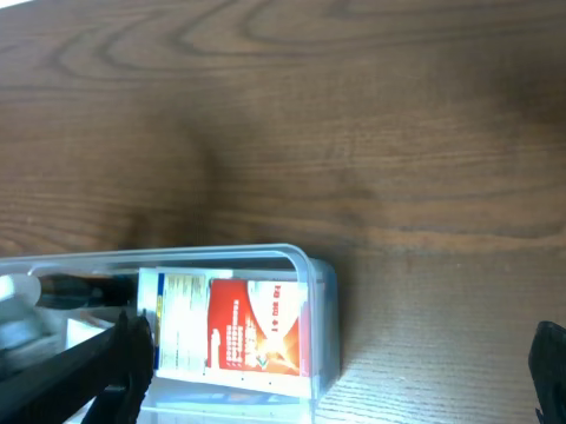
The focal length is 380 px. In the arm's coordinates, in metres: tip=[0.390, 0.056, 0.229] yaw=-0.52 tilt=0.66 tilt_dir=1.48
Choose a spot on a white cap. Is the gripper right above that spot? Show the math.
White cap: at (12, 284)
Spot straight below the gripper: (429, 298)
Error right in the image ≈ -0.311 m
Error up in the image ≈ 0.008 m
Image right, in the arm's axes = (cos(yaw), sin(yaw)) = (cos(-0.52), sin(-0.52)) = (0.868, -0.497)
Image up, in the arm's axes = (-sin(yaw), cos(yaw)) = (0.497, 0.868)
Move = error right · image right + error up · image up = -0.311 · (0.868, -0.497) + 0.008 · (0.497, 0.868) = (-0.266, 0.162) m
New position = tip + move = (0.390, 0.056) + (-0.266, 0.162) = (0.124, 0.218) m
Distance to move = √((-0.266)² + 0.162²) = 0.311 m
Lined up (within 0.02 m)? 0.311 ≥ 0.02, so no
